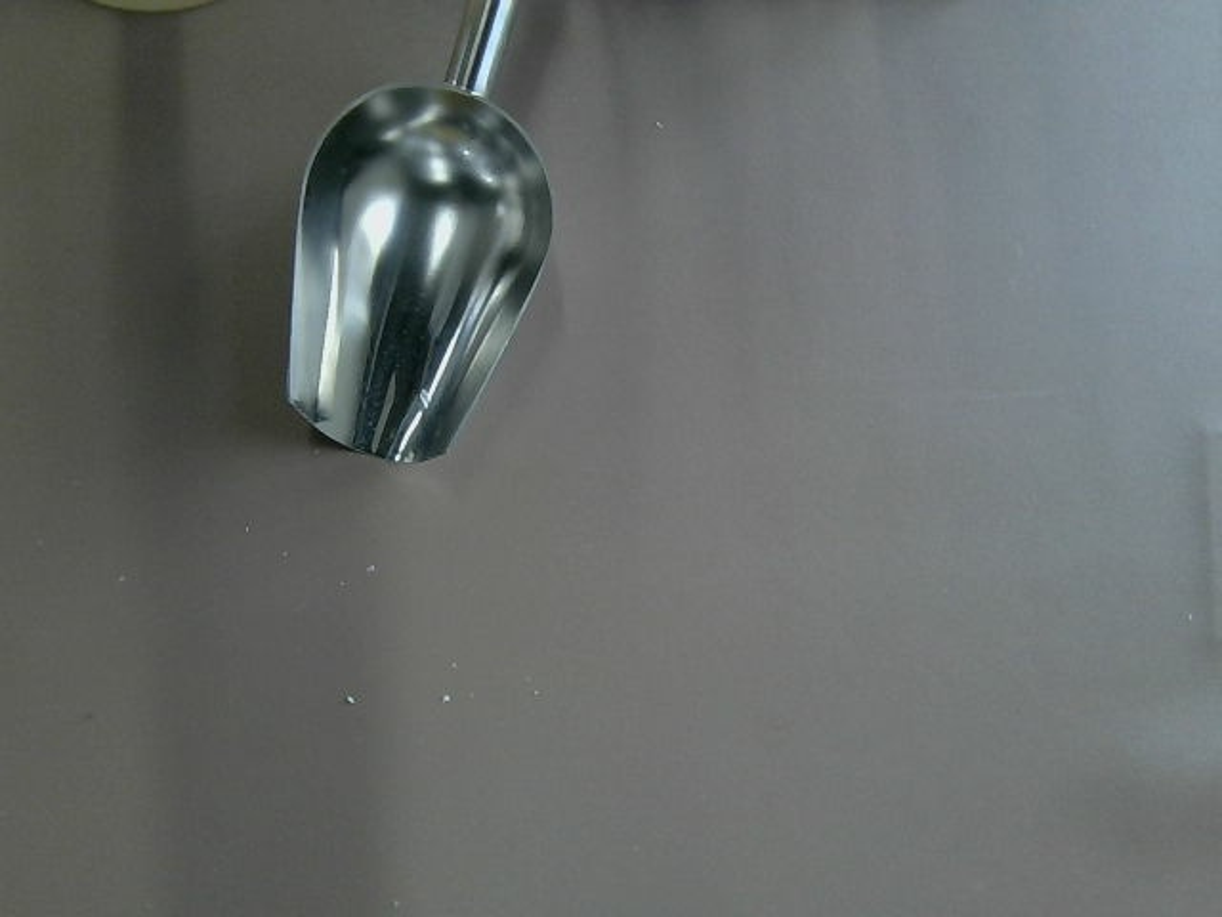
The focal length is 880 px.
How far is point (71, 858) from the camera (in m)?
0.363
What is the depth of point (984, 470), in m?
0.395
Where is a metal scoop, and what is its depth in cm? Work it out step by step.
Location: (421, 287)
Edge pixels: (409, 460), (432, 86)
Apparent size = √((432 − 409)² + (460 − 86)²) = 375 px
Real size ≈ 14.4 cm
Distance from the camera = focal length × real size / apparent size = 880 × 14.4 / 375 = 33.8 cm
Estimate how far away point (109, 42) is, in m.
0.374
